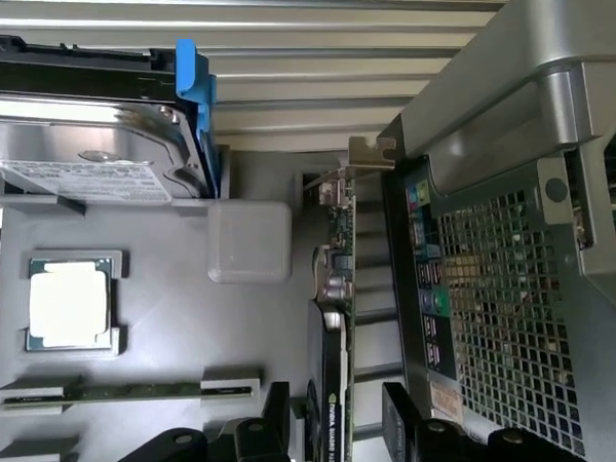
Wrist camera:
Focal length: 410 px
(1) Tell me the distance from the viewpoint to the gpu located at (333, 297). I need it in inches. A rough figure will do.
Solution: 8
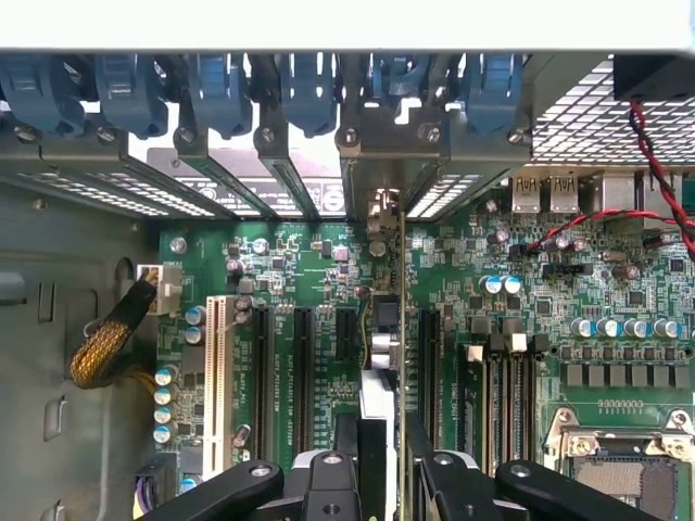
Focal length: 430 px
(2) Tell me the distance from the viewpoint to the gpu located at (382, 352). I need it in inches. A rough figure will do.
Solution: 6
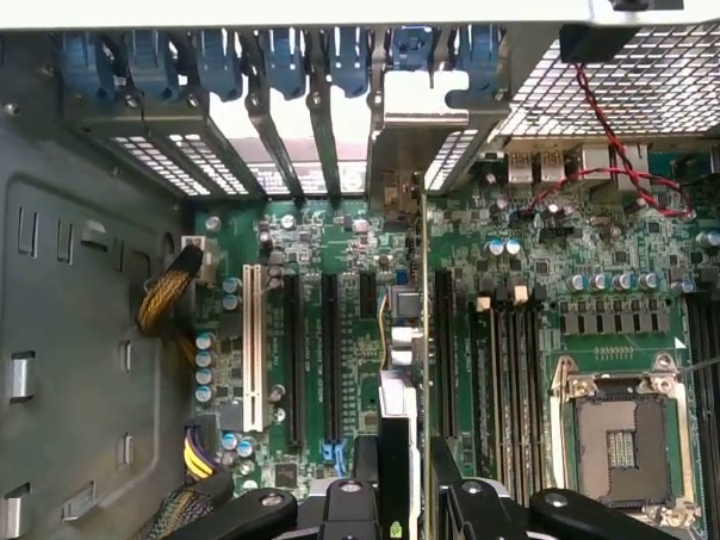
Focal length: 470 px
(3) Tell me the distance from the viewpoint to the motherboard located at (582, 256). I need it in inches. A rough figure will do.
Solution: 10
